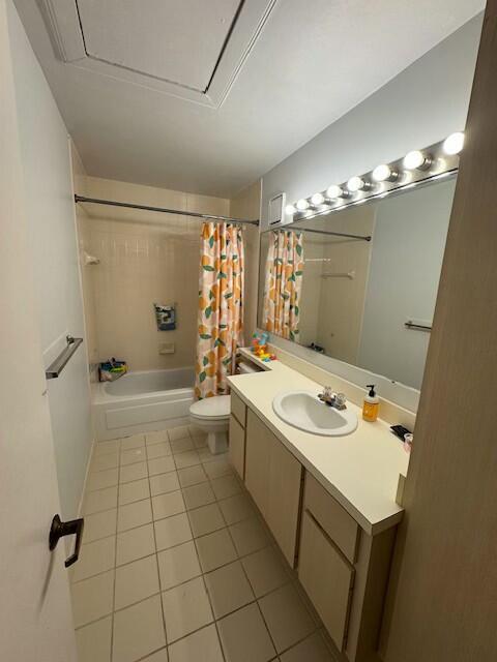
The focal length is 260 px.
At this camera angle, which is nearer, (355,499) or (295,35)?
(355,499)

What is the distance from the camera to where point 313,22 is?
0.96 metres

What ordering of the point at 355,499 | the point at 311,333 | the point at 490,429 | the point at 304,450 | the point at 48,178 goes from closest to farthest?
the point at 490,429
the point at 355,499
the point at 304,450
the point at 48,178
the point at 311,333

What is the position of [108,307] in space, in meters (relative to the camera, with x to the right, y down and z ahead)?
(-1.50, -0.25, 2.79)

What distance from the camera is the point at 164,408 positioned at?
2.46 meters

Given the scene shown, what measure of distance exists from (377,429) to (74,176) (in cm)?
253

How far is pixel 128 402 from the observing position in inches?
91.8

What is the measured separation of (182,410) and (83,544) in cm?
122

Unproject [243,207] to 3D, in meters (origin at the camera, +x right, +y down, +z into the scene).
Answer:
(-0.05, -1.29, 2.74)

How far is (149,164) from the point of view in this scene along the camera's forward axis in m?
2.18

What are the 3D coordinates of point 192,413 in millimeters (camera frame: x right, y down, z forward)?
(-444, 647, 2059)

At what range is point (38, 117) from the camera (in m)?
1.18

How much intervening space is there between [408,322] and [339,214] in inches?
31.1

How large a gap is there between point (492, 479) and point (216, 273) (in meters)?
2.21

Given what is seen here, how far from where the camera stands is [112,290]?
9.12ft

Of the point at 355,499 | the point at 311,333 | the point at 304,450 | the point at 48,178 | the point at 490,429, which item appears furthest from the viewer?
the point at 311,333

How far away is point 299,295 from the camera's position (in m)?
1.96

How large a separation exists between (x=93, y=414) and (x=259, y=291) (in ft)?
5.92

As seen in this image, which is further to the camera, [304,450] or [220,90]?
[220,90]

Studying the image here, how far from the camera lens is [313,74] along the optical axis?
1.20 meters

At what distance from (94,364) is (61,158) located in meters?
1.77

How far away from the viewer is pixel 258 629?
1.10 m
